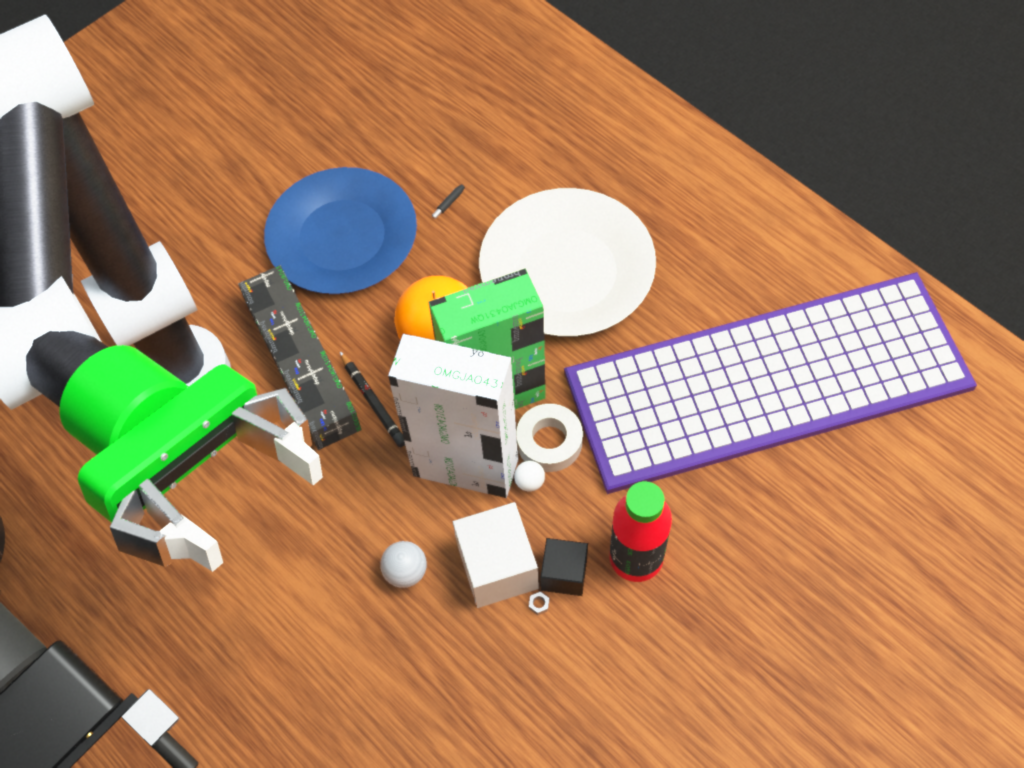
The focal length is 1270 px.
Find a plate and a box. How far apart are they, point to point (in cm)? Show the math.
Plate: pixel (340, 230), depth ≈ 128.2 cm
Box: pixel (300, 357), depth ≈ 117.4 cm
Offset in the image plane ≈ 13.3 cm
Depth offset = 128.2 − 117.4 = 10.8 cm
Distance = √(offset in the image plane² + depth offset²) = √(13.3² + 10.8²) = 17.1 cm
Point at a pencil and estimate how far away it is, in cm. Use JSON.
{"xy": [373, 401], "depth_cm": 118.3}
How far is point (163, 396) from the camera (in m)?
0.801
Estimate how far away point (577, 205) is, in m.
1.273
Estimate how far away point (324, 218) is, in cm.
129.0
